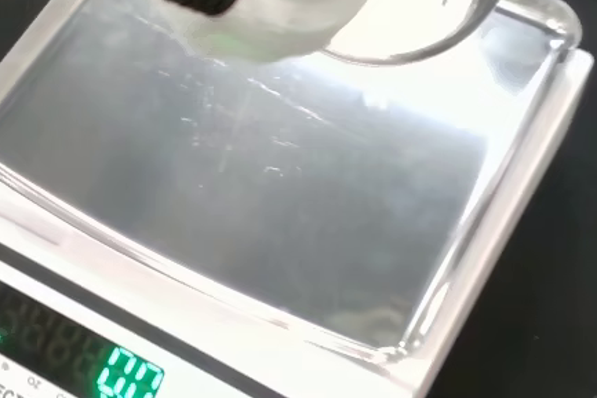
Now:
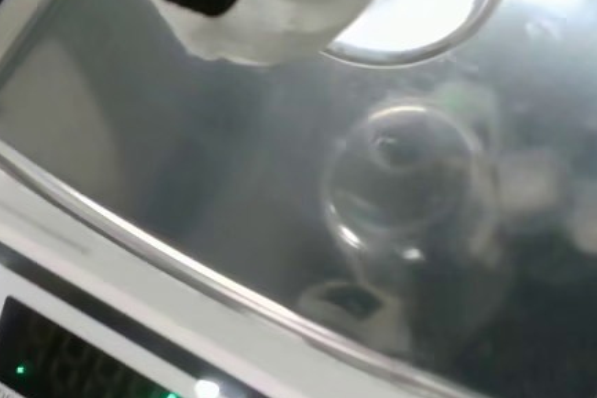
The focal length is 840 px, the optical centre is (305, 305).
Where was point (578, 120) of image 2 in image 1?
[396, 160]
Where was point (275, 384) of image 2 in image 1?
[193, 336]
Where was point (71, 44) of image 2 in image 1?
[48, 98]
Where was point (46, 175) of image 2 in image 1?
[30, 188]
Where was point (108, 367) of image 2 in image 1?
[68, 330]
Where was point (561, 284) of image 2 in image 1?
[383, 263]
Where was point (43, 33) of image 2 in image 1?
[28, 90]
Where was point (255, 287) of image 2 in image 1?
[181, 265]
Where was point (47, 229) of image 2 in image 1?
[26, 229]
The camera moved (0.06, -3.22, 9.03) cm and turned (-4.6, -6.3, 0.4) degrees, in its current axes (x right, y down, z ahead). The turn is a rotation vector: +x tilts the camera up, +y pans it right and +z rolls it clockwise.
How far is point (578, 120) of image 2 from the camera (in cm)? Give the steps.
In image 1: (396, 160)
Lens distortion: small
Corrected for the turn = (396, 160) rotated by (4.6, 6.3, -0.4) degrees = (492, 85)
Shift in x = 492 − 578 = -86 px
Pixels from centre = 492 − 305 = 187 px
Depth = (focal length × move right − pixels from centre × move ahead) / shift = (840 × 0.06 − 187 × 9.03) / (-86) = (50.4 − 1688.61) / (-86) = -1638.21 / (-86) = 19.0 cm
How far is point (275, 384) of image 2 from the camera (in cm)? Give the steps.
In image 1: (193, 336)
Lens distortion: small
Corrected for the turn = (193, 336) rotated by (4.6, 6.3, -0.4) degrees = (286, 269)
Shift in y = 269 − 384 = -115 px
Pixels from centre = 269 − 305 = -36 px
Depth = (focal length × move down − pixels from centre × move ahead) / shift = (840 × (-3.22) − (-36) × 9.03) / (-115) = (-2704.8 − (-325.08)) / (-115) = -2379.72 / (-115) = 20.7 cm
